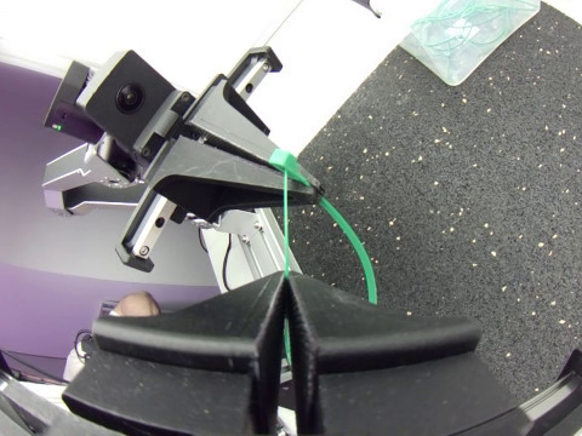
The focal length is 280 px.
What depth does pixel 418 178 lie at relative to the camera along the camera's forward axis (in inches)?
12.45

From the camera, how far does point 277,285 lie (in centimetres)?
8.4

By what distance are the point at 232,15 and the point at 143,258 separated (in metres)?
0.66

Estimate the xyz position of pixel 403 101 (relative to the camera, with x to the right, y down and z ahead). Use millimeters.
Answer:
(159, -163, 341)

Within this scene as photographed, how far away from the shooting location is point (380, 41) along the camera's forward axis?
0.39 metres

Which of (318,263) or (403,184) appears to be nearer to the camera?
(403,184)

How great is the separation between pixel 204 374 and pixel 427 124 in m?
0.37

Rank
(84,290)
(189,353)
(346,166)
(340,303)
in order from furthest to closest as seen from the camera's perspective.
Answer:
(84,290) → (346,166) → (340,303) → (189,353)

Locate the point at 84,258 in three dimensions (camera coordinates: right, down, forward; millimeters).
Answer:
(-1024, 216, 1080)

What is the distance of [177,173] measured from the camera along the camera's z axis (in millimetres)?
120

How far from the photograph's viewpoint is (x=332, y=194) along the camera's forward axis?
40.7 centimetres

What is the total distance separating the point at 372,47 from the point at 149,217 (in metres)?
0.45

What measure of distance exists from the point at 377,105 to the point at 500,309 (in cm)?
32.0

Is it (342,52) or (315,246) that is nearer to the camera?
(315,246)

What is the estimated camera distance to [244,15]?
0.55 m

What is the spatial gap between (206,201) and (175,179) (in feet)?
0.10

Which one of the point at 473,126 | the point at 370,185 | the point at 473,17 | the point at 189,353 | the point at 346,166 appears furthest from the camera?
the point at 346,166

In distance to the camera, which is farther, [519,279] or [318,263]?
[318,263]

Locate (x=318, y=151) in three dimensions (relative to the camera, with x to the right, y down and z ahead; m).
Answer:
(0.044, -0.107, 0.438)

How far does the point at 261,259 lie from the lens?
0.46 meters

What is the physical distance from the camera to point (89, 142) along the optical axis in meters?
0.17

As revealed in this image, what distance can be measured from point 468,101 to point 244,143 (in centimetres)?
31.3

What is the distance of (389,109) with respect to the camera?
13.98 inches
